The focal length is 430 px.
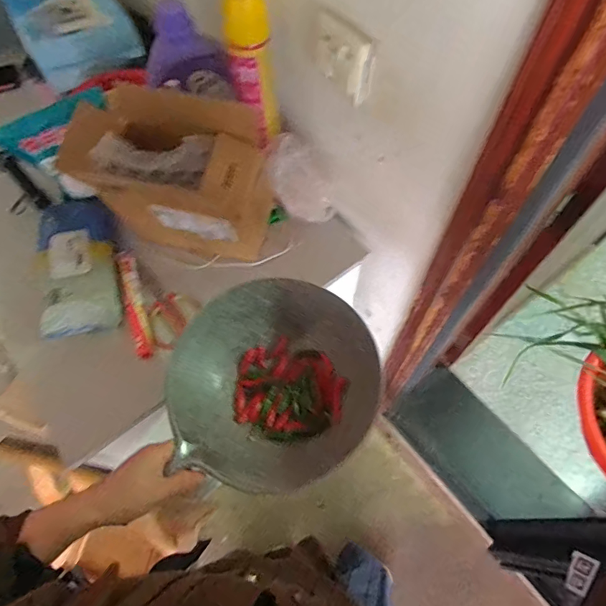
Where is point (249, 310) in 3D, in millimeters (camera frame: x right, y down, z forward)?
(-67, 10, 548)

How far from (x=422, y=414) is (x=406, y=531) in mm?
348

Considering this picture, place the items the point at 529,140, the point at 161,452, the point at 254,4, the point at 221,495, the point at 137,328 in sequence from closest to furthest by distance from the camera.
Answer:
1. the point at 529,140
2. the point at 161,452
3. the point at 254,4
4. the point at 137,328
5. the point at 221,495

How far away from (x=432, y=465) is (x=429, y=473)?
0.096 ft

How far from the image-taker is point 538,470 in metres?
1.258

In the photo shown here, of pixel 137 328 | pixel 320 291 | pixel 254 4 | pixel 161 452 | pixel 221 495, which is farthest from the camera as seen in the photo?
pixel 221 495

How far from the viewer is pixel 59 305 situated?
2.218 ft

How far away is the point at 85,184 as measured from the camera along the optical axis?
0.748m

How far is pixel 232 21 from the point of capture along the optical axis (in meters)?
0.580

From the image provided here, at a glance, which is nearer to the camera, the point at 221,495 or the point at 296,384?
the point at 296,384

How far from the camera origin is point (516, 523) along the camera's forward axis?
1.175 meters

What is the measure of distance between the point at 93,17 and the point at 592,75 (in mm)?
911

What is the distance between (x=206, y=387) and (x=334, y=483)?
94.9 centimetres

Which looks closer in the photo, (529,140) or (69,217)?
(529,140)

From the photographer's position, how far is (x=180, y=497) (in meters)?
1.202

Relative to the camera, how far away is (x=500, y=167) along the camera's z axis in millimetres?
458

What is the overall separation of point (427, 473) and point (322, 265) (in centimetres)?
87.0

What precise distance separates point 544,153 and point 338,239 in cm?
42.5

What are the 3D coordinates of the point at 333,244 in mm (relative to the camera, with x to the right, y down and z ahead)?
(57, -110, 808)

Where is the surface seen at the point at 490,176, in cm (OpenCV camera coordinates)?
(20.9, -14.0, 47.6)

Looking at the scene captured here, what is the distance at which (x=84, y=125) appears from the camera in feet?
2.271

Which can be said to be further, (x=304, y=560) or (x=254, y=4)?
(x=254, y=4)

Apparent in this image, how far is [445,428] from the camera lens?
53.79 inches
